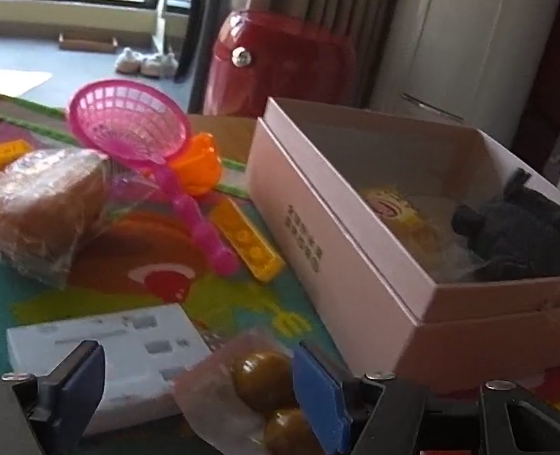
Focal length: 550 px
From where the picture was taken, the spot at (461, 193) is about 44.9 centimeters away.
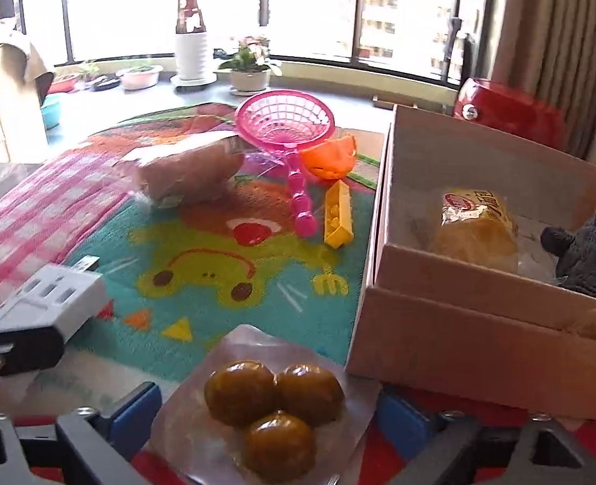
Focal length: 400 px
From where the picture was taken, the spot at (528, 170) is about 27.4 centimeters away.
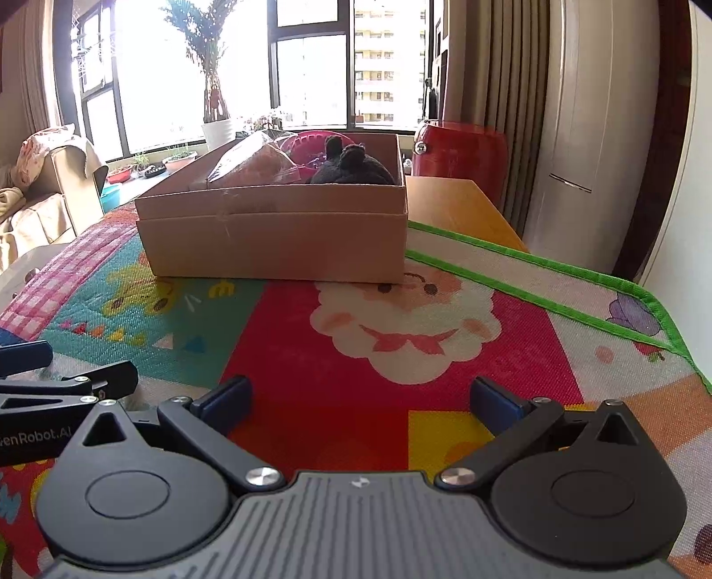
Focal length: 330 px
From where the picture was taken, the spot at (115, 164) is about 283.1 centimeters away.
